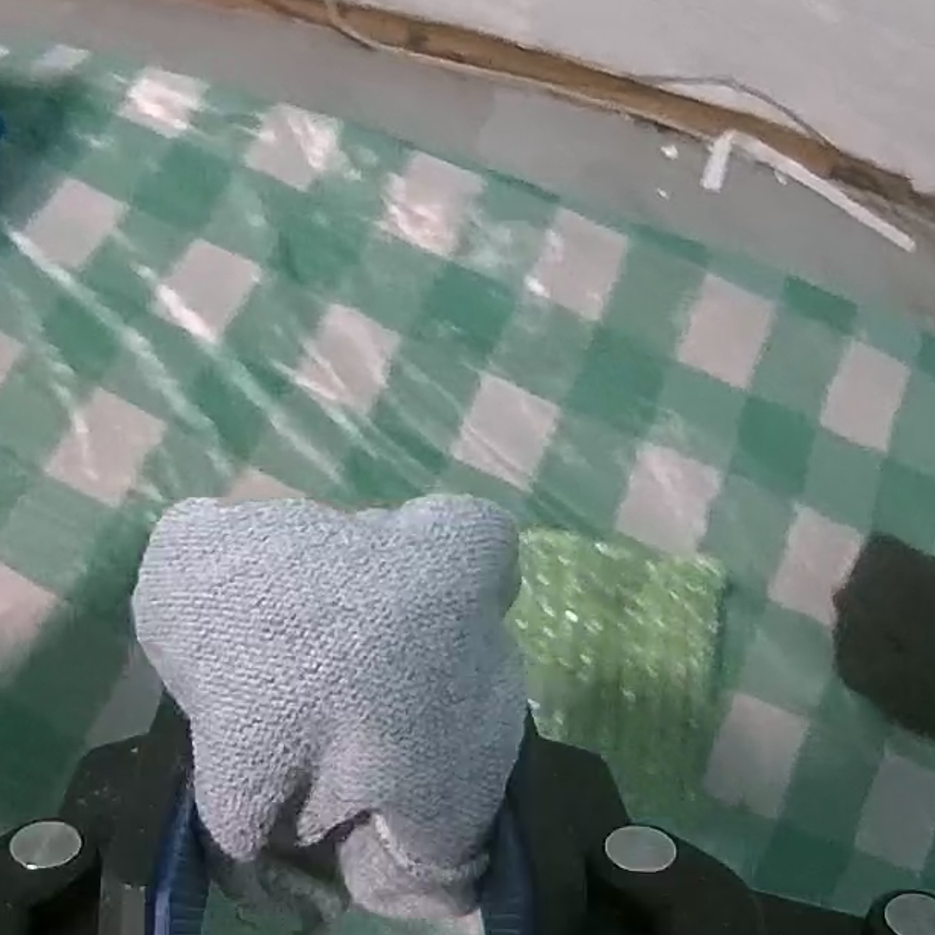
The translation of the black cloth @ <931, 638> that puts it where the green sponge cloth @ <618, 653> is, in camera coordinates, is 92 mm to the left, 6 mm down and 36 mm forward.
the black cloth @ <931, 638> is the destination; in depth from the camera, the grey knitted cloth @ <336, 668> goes farther
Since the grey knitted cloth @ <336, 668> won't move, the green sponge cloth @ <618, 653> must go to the left in the image to meet it.
